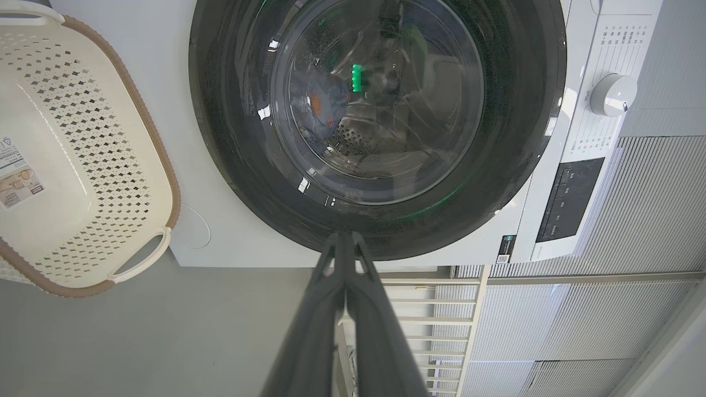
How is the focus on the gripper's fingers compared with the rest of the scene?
Blurrier than the rest
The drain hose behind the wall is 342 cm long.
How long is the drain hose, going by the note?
342 cm
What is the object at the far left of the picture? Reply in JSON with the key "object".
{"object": "laundry basket"}
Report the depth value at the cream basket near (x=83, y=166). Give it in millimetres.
389mm
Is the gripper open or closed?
The gripper looks closed, with its finger tips together.
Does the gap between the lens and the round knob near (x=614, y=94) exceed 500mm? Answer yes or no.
no
